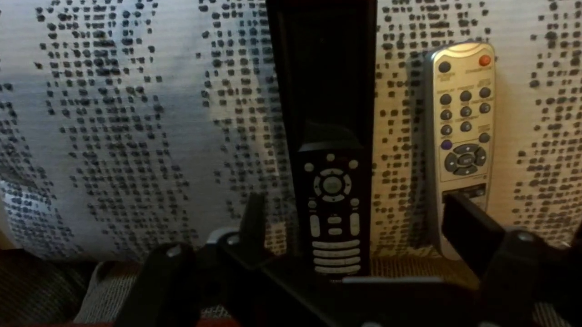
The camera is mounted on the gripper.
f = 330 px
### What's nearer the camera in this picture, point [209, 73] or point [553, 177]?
point [209, 73]

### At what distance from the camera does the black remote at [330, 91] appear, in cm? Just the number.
20.7

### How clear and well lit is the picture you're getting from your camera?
The picture is rather dim and a bit soft, especially towards the bottom.

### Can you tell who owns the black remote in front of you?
No, I can't tell who owns it.

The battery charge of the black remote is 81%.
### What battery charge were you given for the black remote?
The black remote's battery charge is 81%.

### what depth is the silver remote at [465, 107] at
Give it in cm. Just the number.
22.3

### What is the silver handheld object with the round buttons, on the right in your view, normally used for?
It's normally used to control an electronic device from a distance.

